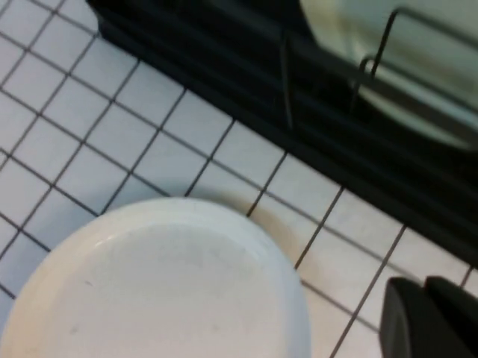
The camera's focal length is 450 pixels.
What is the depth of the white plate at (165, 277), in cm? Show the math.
Physical size ≈ 19.5 cm
Edge pixels: (30, 278), (297, 278)
Size in the image = 297 - 30 = 267 px
Depth = focal length × physical size / size in the image = 450 × 19.5 / 267 = 32.9 cm
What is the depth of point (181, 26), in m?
0.384
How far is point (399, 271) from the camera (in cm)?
32.6
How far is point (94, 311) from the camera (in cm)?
33.6
